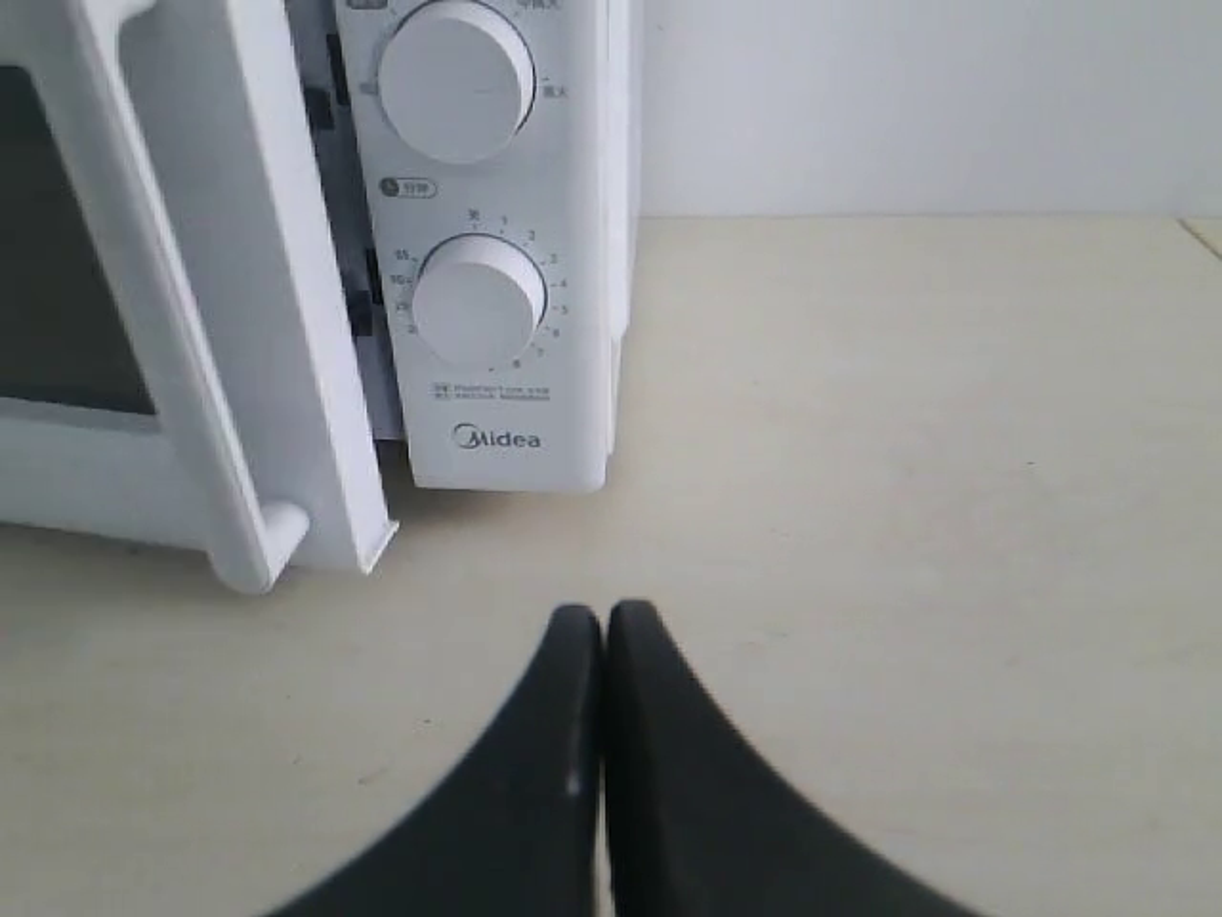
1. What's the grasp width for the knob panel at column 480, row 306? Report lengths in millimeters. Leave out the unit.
44
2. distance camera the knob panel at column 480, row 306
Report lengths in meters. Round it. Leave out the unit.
0.32
